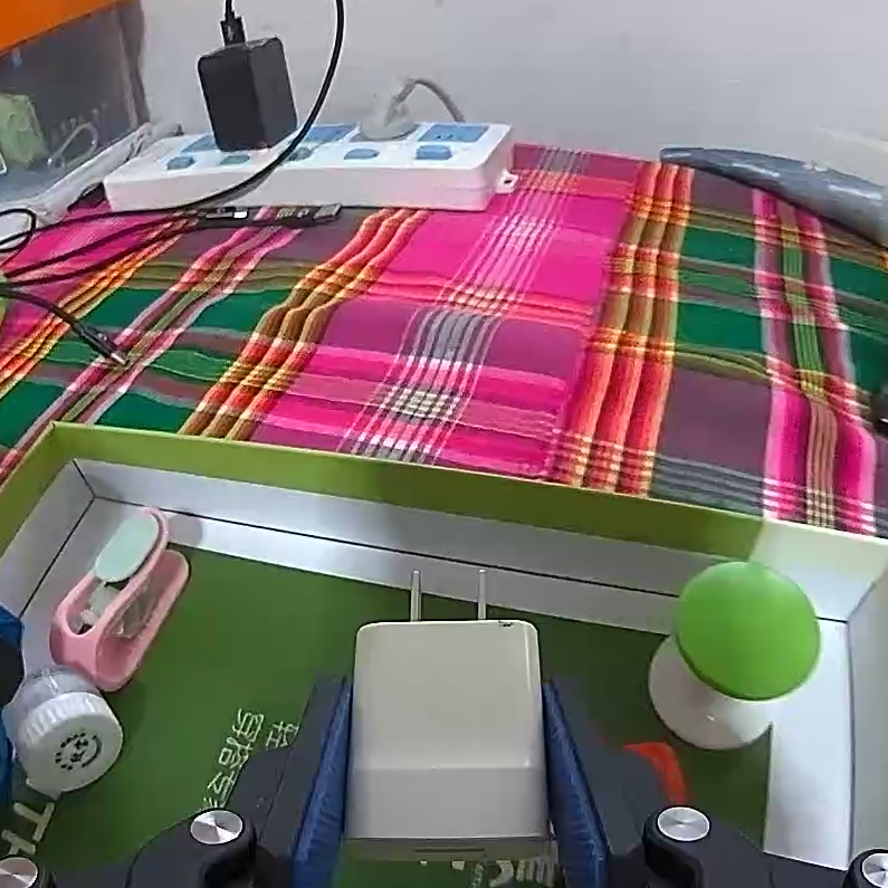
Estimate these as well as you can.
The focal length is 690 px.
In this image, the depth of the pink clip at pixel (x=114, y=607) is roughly 6.2 in.
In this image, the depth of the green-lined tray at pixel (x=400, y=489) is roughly 6.6 in.
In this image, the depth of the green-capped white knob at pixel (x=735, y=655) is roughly 5.0 in.
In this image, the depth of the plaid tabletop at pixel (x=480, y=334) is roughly 9.6 in.
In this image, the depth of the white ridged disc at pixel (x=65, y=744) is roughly 5.3 in.
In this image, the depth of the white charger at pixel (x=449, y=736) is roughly 4.2 in.
